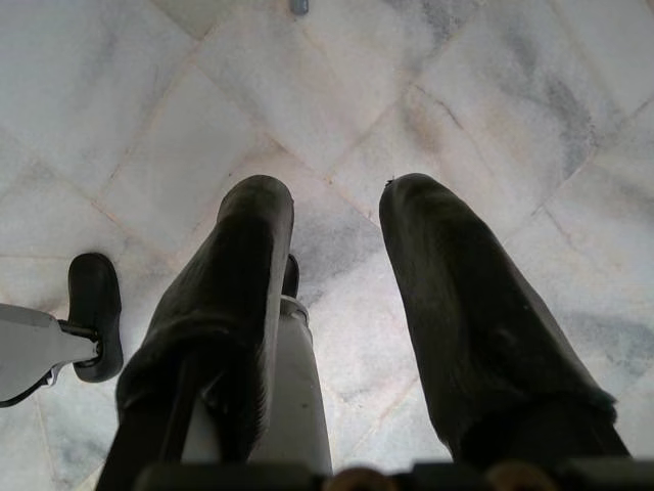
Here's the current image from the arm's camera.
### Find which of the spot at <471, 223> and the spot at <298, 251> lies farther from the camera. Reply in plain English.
Given the spot at <471, 223> and the spot at <298, 251>, the farther one from the lens is the spot at <298, 251>.

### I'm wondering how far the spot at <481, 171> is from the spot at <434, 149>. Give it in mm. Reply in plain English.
distance from the spot at <434, 149> to the spot at <481, 171> is roughly 82 millimeters

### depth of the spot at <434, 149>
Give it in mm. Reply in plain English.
Measured from the camera, the spot at <434, 149> is 624 millimeters away.

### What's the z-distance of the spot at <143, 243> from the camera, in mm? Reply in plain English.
Relative to the camera, the spot at <143, 243> sits at a depth of 609 millimeters.

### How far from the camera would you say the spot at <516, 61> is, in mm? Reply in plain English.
From the lens, the spot at <516, 61> is about 620 millimeters away.

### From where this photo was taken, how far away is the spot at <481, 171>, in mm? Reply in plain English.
The depth of the spot at <481, 171> is 632 millimeters.

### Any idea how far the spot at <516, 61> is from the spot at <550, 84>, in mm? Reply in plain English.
The segment joining the spot at <516, 61> and the spot at <550, 84> has a length of 64 millimeters.

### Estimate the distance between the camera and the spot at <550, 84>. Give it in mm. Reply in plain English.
The camera sees the spot at <550, 84> at a depth of 626 millimeters.

